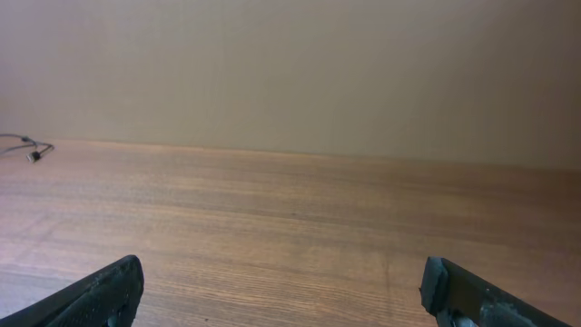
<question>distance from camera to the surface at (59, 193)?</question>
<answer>48.4 cm.</answer>
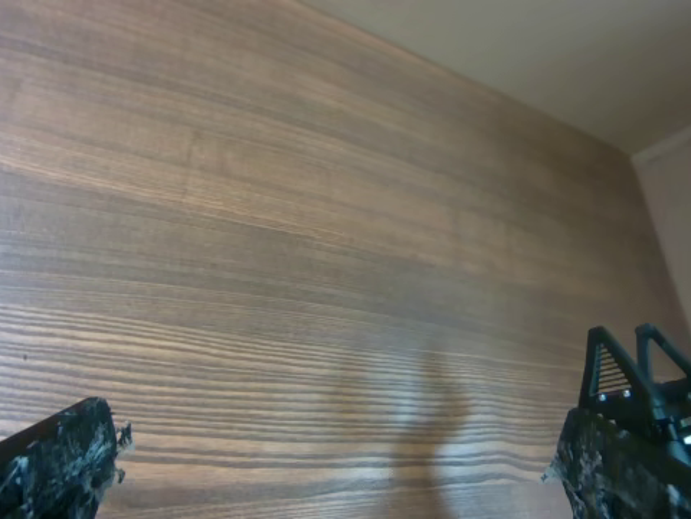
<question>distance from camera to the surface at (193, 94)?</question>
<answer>52.7 cm.</answer>
